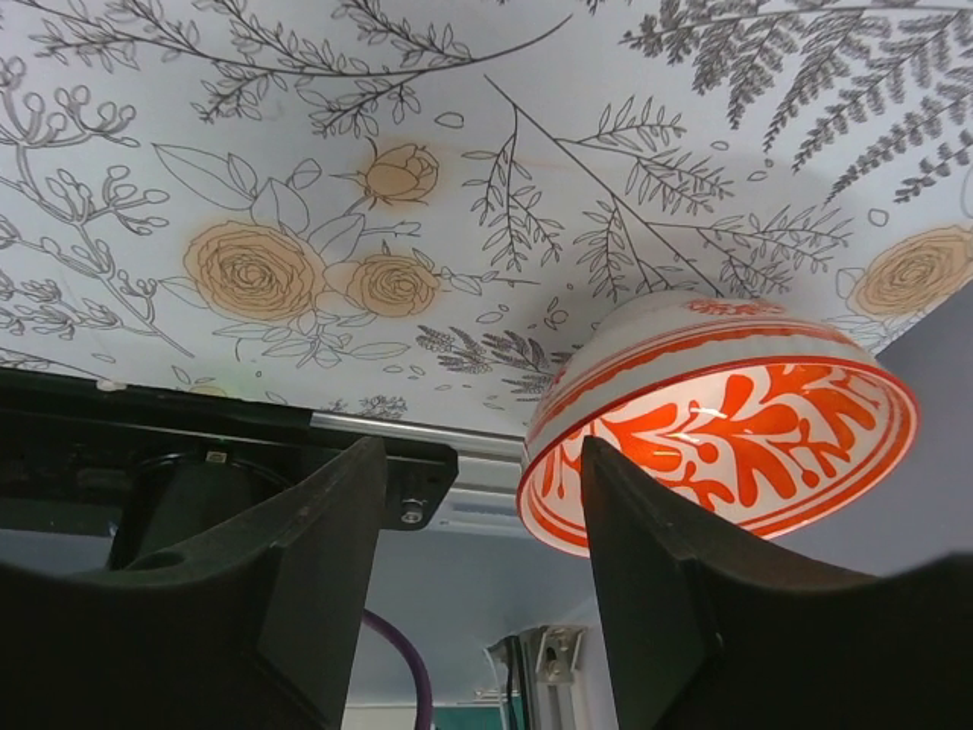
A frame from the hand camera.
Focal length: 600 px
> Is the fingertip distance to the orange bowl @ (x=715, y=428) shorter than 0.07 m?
no
